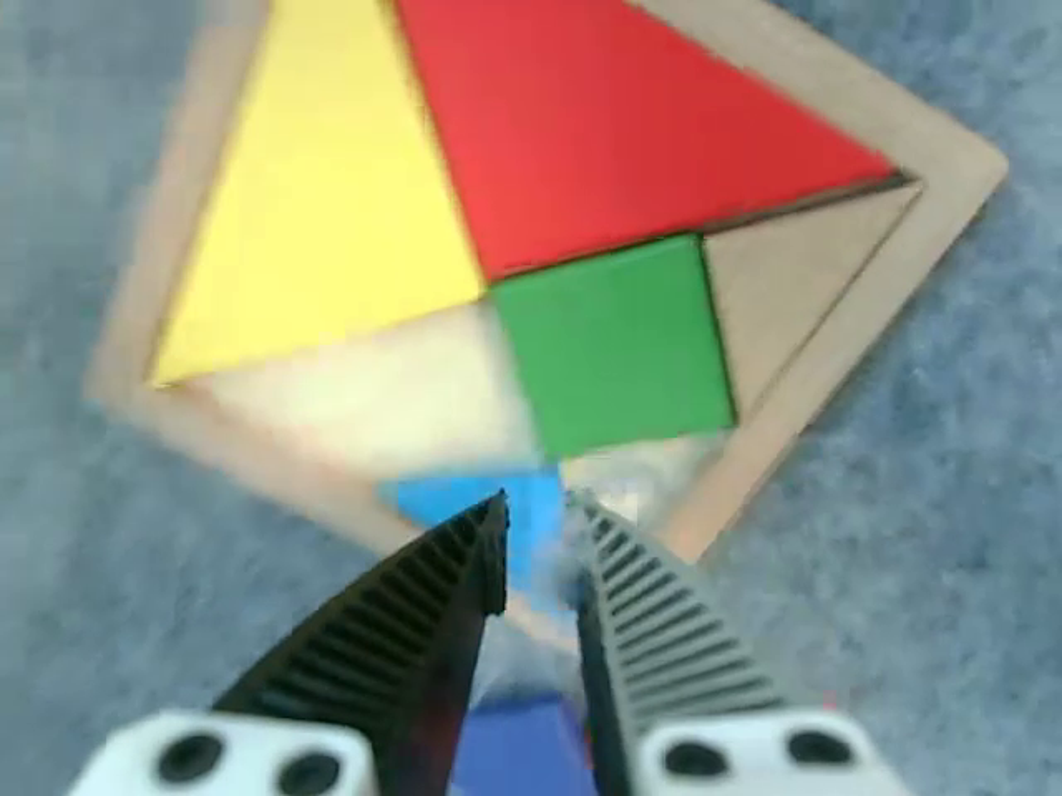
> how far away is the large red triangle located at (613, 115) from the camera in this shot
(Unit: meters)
0.117 meters
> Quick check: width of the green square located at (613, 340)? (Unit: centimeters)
3.6 centimeters
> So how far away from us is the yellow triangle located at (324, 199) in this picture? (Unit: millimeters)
126 millimeters
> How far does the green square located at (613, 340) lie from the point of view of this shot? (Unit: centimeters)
13.0 centimeters
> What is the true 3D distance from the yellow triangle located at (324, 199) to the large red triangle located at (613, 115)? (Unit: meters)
0.050 meters
